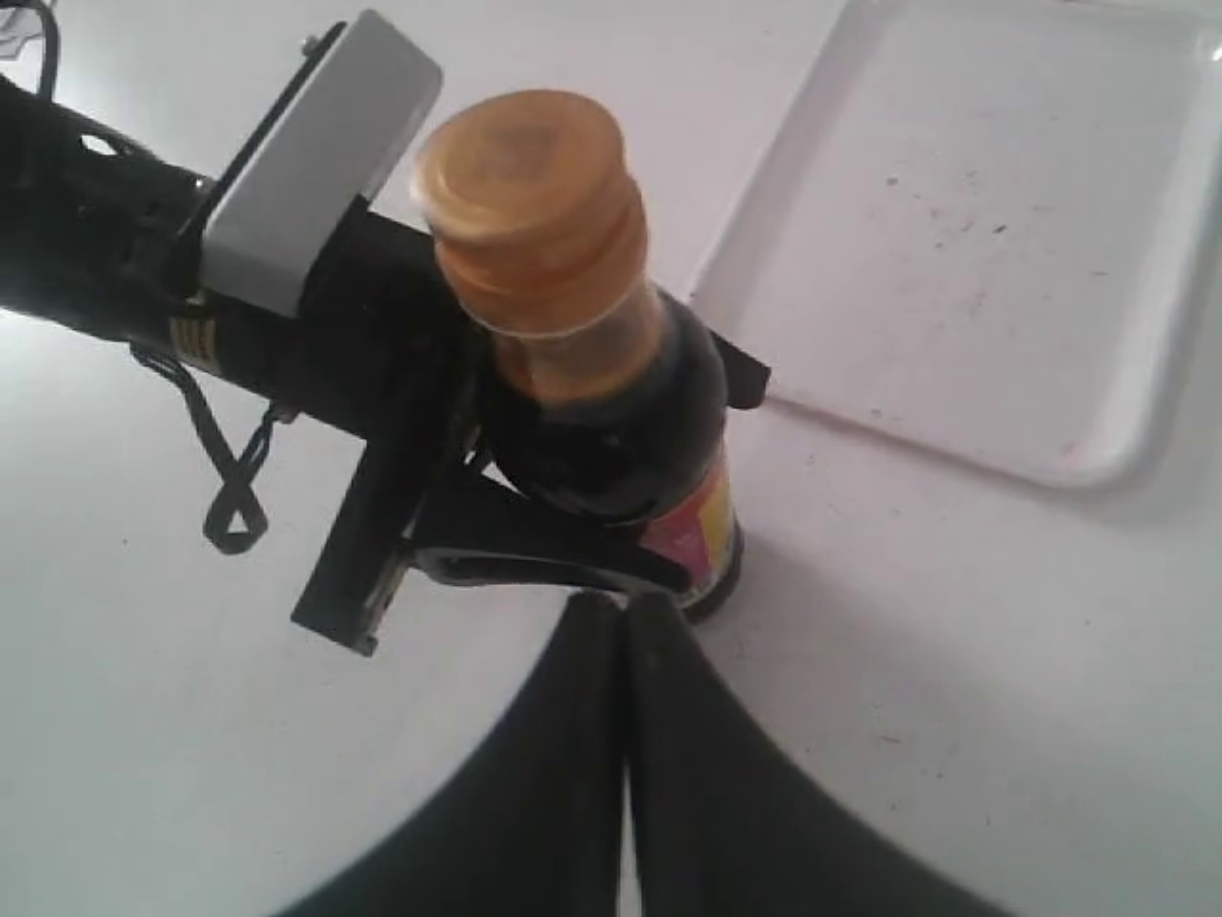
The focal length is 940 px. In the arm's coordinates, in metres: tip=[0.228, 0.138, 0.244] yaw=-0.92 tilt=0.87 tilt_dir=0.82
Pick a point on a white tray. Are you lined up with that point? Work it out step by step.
White tray: at (957, 258)
Going straight down, the gripper lands at: (729, 841)
Gap right in the picture ≈ 0.117 m
Gap up in the picture ≈ 0.245 m
Picture right, in the arm's axes = (cos(yaw), sin(yaw)) = (cos(-0.92), sin(-0.92)) = (0.606, -0.796)
Picture up, in the arm's axes = (-sin(yaw), cos(yaw)) = (0.796, 0.606)
Move = gap right × picture right + gap up × picture up = 0.117 × (0.606, -0.796) + 0.245 × (0.796, 0.606) = (0.266, 0.055) m
New position = tip + move = (0.228, 0.138) + (0.266, 0.055) = (0.494, 0.193) m
Length of the move = √(0.266² + 0.055²) = 0.272 m
Lined up (within 0.02 m)? 0.272 ≥ 0.02, so no
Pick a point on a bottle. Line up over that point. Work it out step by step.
Bottle: at (604, 377)
Going straight down, the gripper lands at: (729, 841)
Gap right in the picture ≈ -0.011 m
Gap up in the picture ≈ 0.079 m
Picture right, in the arm's axes = (cos(yaw), sin(yaw)) = (cos(-0.92), sin(-0.92)) = (0.606, -0.796)
Picture up, in the arm's axes = (-sin(yaw), cos(yaw)) = (0.796, 0.606)
Move = gap right × picture right + gap up × picture up = -0.011 × (0.606, -0.796) + 0.079 × (0.796, 0.606) = (0.056, 0.057) m
New position = tip + move = (0.228, 0.138) + (0.056, 0.057) = (0.284, 0.195) m
Length of the move = √(0.056² + 0.057²) = 0.080 m
Lined up before the move (within 0.02 m)? 0.080 ≥ 0.02, so no
